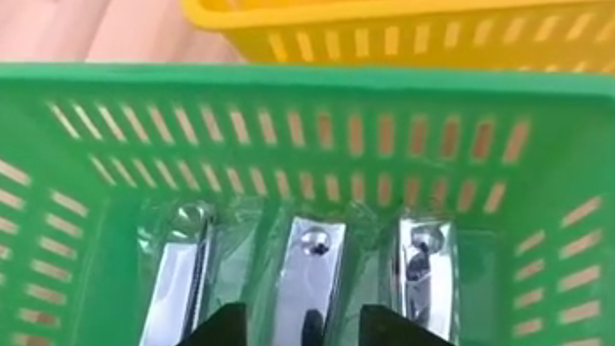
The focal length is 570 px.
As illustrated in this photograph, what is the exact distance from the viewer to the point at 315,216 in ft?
0.532

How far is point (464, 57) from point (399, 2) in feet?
0.091

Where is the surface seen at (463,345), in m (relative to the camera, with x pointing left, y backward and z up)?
(-0.041, -0.149, -0.045)

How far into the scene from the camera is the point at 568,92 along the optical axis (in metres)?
0.115

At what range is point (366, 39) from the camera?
142 millimetres

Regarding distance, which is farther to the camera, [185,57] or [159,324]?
[185,57]

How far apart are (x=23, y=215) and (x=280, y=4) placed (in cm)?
10.8

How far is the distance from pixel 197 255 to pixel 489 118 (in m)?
0.085

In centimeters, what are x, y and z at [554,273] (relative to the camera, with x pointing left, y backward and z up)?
(-5.6, -13.2, -2.3)

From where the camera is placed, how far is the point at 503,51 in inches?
5.84

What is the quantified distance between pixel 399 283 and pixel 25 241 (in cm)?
10.1

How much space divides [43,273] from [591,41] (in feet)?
0.503

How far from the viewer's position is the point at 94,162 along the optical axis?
162 mm

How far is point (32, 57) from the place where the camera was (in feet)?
0.691

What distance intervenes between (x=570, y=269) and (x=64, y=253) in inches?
5.21

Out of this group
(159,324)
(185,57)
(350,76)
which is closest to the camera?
(350,76)

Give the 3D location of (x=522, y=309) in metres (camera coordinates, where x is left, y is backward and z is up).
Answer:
(-0.054, -0.145, -0.035)

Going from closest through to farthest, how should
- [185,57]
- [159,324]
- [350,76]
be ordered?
[350,76]
[159,324]
[185,57]

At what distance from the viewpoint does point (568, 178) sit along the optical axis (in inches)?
5.18

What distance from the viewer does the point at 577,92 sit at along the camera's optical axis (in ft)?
0.377

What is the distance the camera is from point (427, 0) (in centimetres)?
13.2

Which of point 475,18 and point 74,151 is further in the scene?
point 74,151

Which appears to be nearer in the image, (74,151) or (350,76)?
(350,76)
